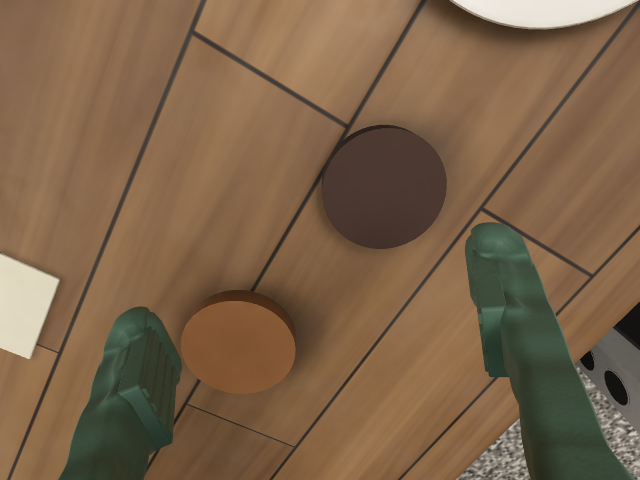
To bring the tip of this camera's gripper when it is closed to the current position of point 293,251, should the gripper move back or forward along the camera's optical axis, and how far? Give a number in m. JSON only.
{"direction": "forward", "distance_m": 0.103}

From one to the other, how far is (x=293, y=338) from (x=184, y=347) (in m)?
0.07

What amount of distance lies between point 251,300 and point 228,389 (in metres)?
0.07

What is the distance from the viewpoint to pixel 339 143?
8.38 inches

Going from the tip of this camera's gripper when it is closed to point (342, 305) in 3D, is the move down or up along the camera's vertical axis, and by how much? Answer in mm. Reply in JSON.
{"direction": "down", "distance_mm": 21}

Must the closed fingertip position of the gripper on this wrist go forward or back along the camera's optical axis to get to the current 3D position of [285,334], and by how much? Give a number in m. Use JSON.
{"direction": "forward", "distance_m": 0.111}

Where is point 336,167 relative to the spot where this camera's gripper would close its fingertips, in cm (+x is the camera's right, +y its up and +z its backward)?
(1.0, 5.8, -7.0)

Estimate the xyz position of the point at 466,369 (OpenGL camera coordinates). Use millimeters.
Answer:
(102, -90, -275)

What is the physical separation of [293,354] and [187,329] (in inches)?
2.66

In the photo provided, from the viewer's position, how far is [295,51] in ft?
0.64

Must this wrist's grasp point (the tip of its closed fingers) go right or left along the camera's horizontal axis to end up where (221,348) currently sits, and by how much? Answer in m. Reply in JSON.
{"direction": "left", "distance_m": 0.060}

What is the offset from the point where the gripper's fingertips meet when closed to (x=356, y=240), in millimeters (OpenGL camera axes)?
(22, 21, -86)

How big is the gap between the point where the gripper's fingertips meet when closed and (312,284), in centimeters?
11.3

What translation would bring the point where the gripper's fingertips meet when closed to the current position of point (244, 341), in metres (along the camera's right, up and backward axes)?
(-0.045, -0.043, -0.113)

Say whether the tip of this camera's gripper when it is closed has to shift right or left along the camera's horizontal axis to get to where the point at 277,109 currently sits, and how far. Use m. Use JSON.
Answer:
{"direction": "left", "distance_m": 0.020}

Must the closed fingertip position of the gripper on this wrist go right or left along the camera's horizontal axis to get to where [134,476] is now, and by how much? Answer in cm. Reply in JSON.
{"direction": "left", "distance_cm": 4.1}

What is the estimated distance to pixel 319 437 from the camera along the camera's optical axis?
0.977 feet

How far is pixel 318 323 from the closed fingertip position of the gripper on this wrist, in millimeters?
128

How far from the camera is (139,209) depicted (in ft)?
0.74

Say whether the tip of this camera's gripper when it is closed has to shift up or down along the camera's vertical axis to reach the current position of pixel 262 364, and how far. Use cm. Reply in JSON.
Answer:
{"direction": "down", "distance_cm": 5.9}
